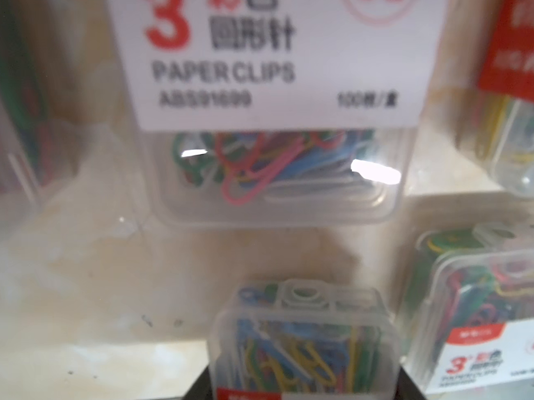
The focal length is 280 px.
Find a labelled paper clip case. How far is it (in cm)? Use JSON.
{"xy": [503, 286], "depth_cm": 8.1}
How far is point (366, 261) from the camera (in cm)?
9.8
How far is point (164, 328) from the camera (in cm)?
10.1
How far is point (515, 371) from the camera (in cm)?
9.8
